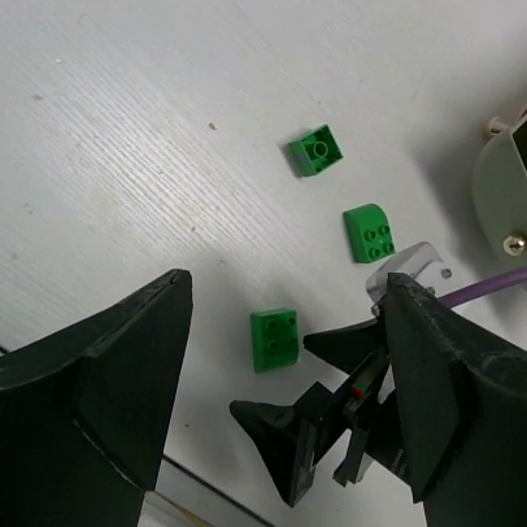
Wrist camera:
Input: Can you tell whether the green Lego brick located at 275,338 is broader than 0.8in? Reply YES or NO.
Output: YES
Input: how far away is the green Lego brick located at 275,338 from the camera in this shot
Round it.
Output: 39cm
